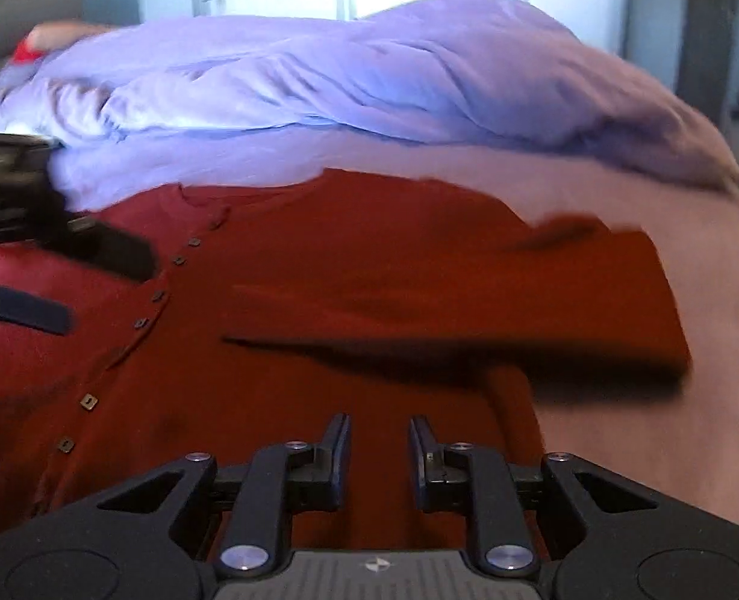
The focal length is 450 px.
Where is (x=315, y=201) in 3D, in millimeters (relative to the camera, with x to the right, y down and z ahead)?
(-49, -89, 401)

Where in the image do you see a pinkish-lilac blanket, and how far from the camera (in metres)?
(701, 395), 0.205 metres

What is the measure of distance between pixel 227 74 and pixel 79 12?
4.926ft

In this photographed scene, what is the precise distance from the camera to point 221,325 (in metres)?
0.267

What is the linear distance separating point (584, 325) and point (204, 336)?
0.218 metres

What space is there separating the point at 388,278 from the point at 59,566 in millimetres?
255

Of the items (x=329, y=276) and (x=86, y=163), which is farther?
(x=86, y=163)

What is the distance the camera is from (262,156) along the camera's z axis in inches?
21.75

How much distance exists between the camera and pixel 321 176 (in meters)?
0.443

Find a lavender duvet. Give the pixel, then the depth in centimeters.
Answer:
(341,82), 58.9 centimeters

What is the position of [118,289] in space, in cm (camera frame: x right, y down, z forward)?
(-19.3, -1.0, 30.9)

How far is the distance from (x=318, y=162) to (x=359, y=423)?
381 mm

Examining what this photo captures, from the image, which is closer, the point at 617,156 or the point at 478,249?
the point at 478,249

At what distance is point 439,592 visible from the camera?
49 mm

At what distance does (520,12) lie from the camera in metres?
0.860

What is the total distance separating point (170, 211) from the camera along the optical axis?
418 millimetres

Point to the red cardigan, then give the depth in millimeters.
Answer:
[310,298], 275 millimeters

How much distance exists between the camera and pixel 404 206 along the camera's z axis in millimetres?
371

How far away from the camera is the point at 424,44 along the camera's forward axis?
1.791ft

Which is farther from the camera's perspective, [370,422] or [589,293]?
[589,293]
